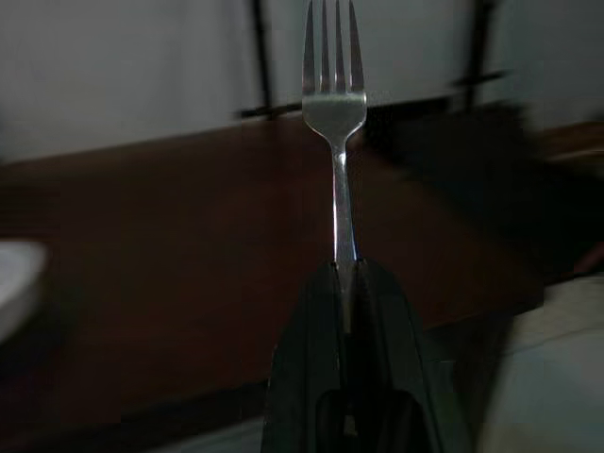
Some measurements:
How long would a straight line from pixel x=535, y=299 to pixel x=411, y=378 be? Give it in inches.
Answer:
12.1 inches
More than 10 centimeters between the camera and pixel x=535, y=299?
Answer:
yes
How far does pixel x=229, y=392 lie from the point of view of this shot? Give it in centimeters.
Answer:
25.3 centimeters
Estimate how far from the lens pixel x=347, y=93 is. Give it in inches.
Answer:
5.4 inches
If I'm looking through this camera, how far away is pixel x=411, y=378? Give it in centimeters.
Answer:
6.7 centimeters
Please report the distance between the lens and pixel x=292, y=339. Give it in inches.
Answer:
3.0 inches
